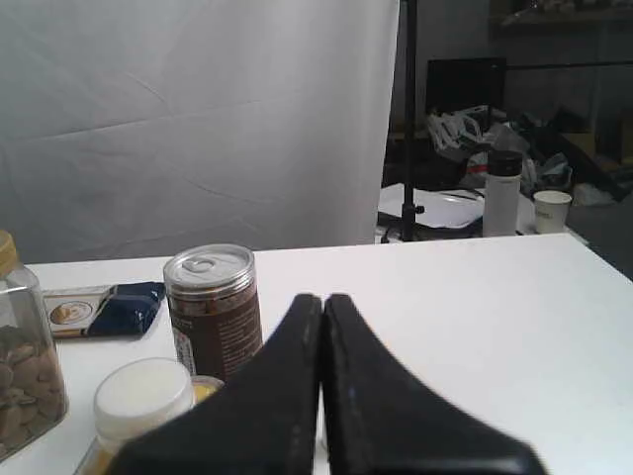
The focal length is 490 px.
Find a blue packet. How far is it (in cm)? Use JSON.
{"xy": [109, 306], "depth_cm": 54.7}
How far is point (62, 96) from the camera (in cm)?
96.5
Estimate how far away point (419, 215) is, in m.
1.17
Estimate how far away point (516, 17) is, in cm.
290.6
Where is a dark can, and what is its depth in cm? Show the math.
Pixel: (212, 311)
Edge pixels: (170, 316), (259, 307)
Size in the image = sqrt((259 - 170)^2 + (316 - 307)^2) = 89 px
Physical size: about 7.1 cm
Distance from the camera = focal length * physical size / size in the image = 490 * 7.1 / 89 = 39.1 cm
